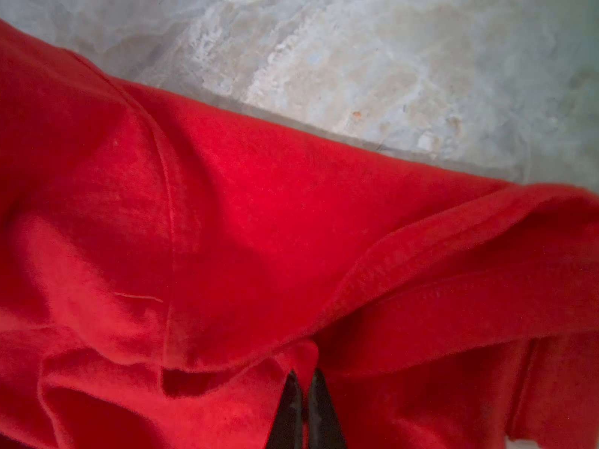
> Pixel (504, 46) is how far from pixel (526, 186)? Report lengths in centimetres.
5.4
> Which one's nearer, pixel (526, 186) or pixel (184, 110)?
pixel (526, 186)
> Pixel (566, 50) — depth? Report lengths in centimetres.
9.4
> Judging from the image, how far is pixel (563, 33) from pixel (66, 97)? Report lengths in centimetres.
18.6
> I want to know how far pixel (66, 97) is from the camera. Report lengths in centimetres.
9.9
